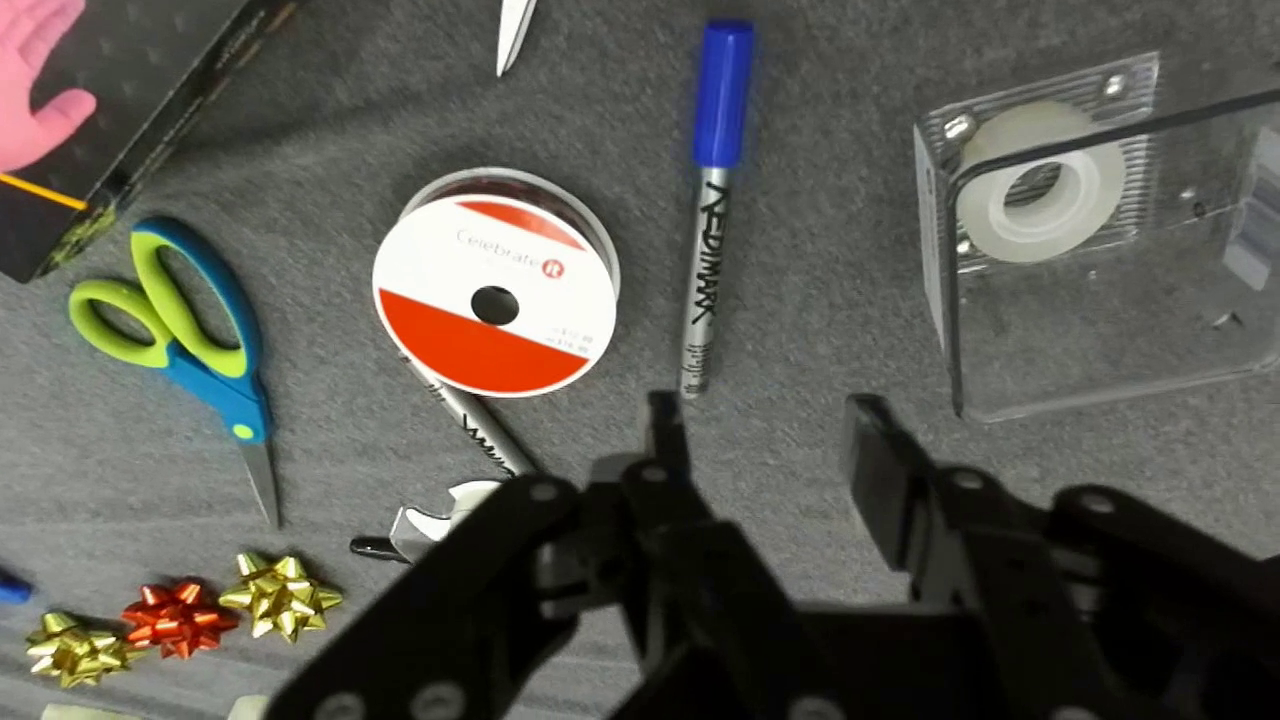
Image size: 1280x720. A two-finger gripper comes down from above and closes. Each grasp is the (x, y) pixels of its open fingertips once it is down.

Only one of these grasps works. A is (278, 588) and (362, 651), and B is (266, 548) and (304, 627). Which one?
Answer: B

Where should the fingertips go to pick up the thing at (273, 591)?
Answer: [[210, 572], [354, 610]]

